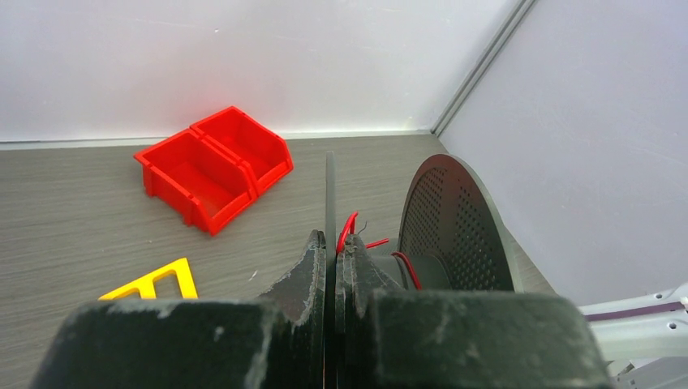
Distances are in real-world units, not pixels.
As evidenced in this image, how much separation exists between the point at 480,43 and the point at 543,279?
0.623 metres

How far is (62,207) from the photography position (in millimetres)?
557

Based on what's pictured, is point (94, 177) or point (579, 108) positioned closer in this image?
point (94, 177)

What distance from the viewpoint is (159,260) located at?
0.557 m

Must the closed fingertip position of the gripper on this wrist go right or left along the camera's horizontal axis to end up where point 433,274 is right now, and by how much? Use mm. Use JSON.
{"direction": "right", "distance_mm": 53}

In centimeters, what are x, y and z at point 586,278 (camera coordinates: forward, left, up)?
(80.9, -56.7, -19.4)

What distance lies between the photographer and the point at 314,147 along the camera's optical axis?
34.04 inches

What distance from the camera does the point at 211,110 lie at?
0.736 meters

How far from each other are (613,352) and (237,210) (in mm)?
565

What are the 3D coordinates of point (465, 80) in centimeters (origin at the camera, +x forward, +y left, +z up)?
(100.3, -34.8, 33.0)

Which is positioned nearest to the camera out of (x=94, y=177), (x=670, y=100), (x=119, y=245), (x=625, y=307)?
(x=625, y=307)

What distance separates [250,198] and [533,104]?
722mm

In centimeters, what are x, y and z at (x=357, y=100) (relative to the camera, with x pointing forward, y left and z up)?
(89.0, -3.4, 24.0)

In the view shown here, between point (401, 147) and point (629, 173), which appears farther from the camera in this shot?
point (401, 147)

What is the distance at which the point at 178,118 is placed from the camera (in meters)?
0.718

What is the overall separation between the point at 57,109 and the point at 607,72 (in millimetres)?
1069

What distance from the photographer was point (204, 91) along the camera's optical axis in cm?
69.7

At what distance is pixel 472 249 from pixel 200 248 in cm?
52.8

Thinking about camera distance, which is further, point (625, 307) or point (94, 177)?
point (94, 177)

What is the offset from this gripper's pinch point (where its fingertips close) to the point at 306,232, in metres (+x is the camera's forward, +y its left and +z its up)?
(0.545, 0.071, -0.056)

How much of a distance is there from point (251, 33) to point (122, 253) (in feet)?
1.439

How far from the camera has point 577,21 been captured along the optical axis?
76.6 centimetres

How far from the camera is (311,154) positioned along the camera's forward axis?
84.3cm

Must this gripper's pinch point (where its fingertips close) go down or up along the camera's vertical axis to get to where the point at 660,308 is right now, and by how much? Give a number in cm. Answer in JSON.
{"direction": "down", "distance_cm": 9.9}

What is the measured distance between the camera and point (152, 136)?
0.720m

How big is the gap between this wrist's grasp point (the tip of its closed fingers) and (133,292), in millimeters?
484

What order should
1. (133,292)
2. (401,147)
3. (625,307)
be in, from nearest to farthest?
(625,307)
(133,292)
(401,147)
